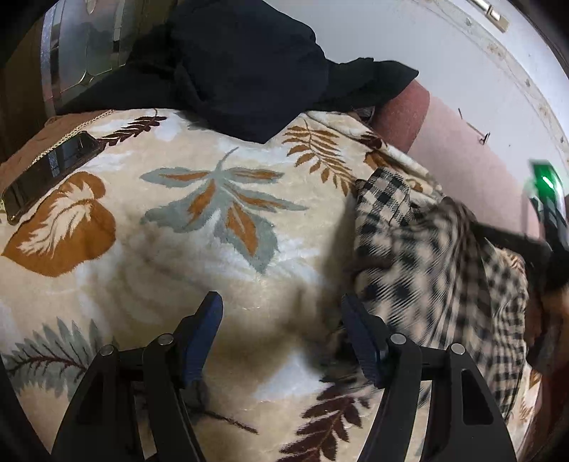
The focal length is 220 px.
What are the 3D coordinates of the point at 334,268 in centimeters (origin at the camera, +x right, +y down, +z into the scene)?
(4.6, 2.7, 19.2)

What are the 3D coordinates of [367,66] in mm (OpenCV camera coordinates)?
(198, -401, 367)

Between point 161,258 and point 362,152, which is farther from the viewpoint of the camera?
point 362,152

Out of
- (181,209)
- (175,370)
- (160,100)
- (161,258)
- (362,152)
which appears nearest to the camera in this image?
(175,370)

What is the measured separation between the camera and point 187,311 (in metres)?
0.129

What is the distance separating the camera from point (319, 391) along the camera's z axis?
0.418 feet

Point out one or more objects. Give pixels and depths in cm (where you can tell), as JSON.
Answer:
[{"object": "dark navy garment", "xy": [241, 64], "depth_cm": 20.9}, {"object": "dark phone", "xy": [49, 171]}, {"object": "black-and-cream checked shirt", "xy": [437, 263]}, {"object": "leaf-patterned blanket", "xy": [220, 227], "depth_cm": 16.4}]

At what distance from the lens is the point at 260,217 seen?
0.194 metres

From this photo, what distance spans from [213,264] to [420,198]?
39.2cm

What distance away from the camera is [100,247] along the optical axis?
125mm

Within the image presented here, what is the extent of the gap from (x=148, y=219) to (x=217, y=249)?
6.9 cm

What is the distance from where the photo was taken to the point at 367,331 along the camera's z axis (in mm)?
80

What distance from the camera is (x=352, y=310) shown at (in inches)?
3.81

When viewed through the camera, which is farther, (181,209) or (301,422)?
(181,209)

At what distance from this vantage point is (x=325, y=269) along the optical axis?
7.39 inches

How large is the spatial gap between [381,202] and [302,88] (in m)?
0.197

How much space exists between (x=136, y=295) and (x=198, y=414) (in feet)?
0.298

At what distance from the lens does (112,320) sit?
0.104m
